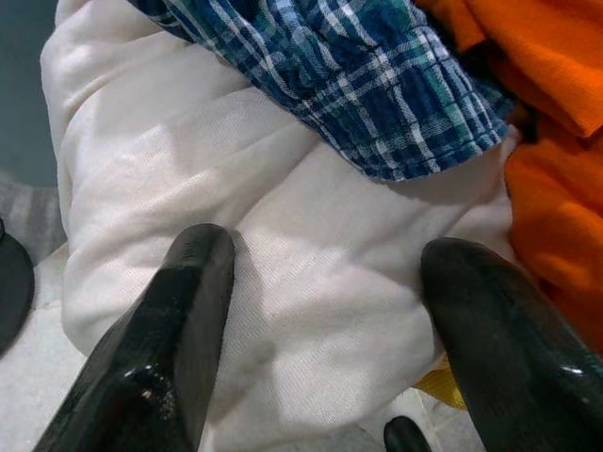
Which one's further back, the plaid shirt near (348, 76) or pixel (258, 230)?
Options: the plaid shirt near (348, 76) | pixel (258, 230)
pixel (258, 230)

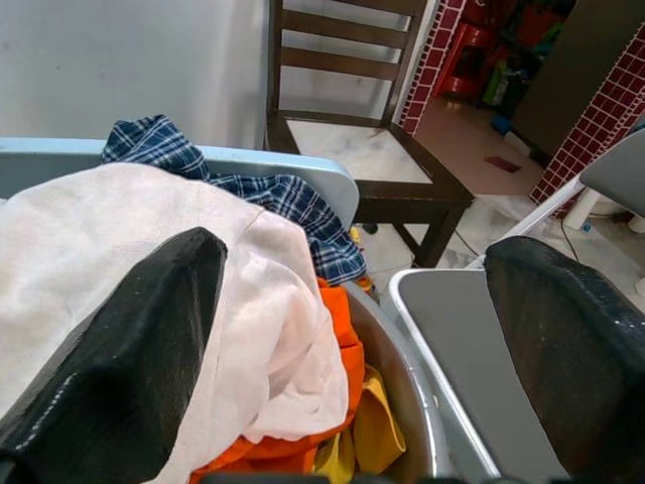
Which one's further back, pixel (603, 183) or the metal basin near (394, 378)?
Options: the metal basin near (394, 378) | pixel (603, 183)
pixel (603, 183)

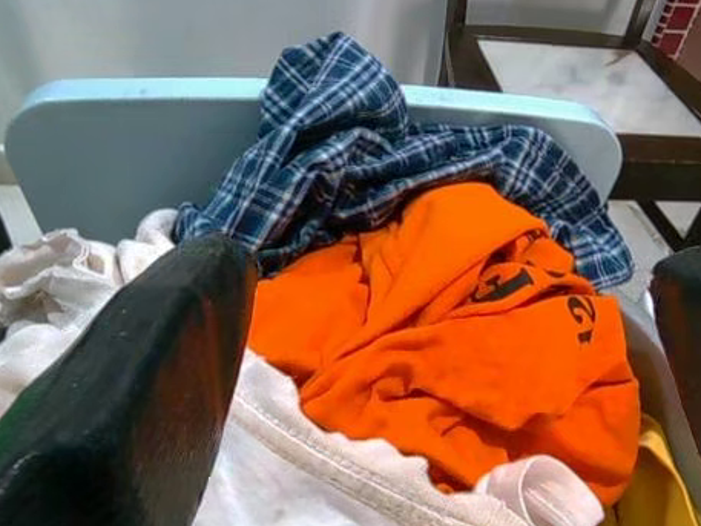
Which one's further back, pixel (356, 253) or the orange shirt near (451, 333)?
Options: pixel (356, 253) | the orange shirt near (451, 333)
pixel (356, 253)

